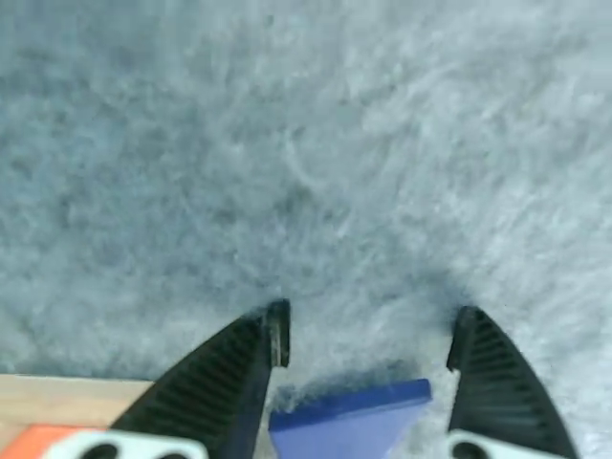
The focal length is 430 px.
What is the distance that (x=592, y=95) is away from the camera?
0.320 feet

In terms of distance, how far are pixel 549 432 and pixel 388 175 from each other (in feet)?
0.203

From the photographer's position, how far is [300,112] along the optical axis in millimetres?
101

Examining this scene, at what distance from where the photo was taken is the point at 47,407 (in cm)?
12.3

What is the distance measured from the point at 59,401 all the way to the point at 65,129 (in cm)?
7.5

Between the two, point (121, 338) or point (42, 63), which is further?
point (121, 338)

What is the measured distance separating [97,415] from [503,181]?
126mm

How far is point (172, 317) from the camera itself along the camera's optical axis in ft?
0.393

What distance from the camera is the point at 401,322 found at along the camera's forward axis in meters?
0.118

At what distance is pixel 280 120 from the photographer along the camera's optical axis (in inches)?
3.99

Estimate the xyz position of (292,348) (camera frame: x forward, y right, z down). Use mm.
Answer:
(122, -7, 34)

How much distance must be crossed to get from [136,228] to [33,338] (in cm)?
4.8

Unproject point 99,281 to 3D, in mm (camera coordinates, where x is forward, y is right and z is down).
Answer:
(117, -58, 14)

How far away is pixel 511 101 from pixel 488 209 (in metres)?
0.026

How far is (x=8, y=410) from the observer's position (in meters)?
0.128

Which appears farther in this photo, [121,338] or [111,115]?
[121,338]

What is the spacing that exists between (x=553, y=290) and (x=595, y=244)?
0.015m

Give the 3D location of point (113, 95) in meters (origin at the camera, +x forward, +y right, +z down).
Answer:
(0.101, -0.047, -0.031)

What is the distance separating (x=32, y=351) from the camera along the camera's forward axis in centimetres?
12.4

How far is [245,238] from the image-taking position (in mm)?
111
